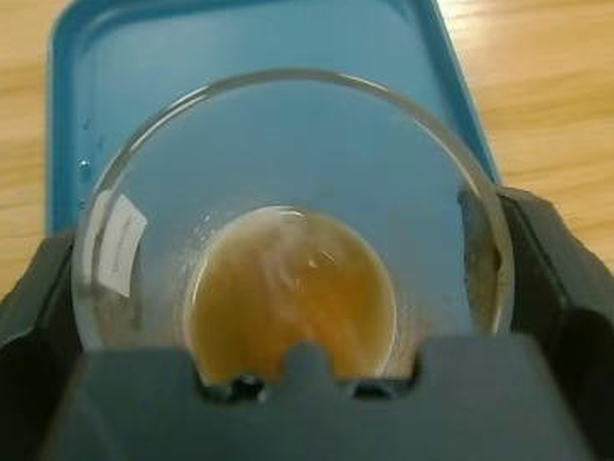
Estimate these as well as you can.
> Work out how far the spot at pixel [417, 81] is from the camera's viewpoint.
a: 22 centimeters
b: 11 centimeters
a
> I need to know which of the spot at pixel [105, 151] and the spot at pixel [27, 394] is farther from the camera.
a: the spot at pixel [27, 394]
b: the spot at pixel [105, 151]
b
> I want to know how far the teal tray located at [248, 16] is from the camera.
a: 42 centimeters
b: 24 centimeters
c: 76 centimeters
b
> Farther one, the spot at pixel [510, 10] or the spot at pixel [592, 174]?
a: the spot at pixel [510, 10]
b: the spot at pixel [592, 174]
a
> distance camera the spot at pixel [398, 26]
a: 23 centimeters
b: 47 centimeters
a
